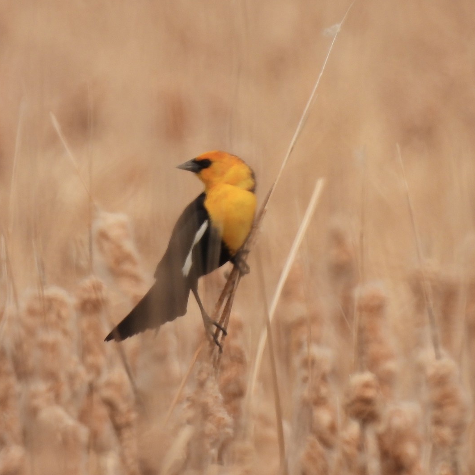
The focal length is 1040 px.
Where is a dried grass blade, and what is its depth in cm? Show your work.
Position in the image: (283, 280)
Edges: (248, 396), (320, 178)
Size in the image = sqrt((320 - 248)**2 + (396 - 178)**2) = 230 px
True size ~ 20.6 cm
Depth = focal length * true size / size in the image = 1040 * 20.6 / 230 = 93.1 cm
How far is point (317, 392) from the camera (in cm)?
97.0
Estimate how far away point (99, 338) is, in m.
1.00
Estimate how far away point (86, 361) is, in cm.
101.3
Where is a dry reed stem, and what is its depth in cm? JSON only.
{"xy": [283, 163], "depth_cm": 93.7}
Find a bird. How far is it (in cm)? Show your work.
Position in the image: (198, 243)
Edges: (121, 340), (243, 162)
Size in the image = sqrt((243 - 121)**2 + (340 - 162)**2) = 216 px
True size ~ 24.6 cm
Depth = focal length * true size / size in the image = 1040 * 24.6 / 216 = 118.4 cm
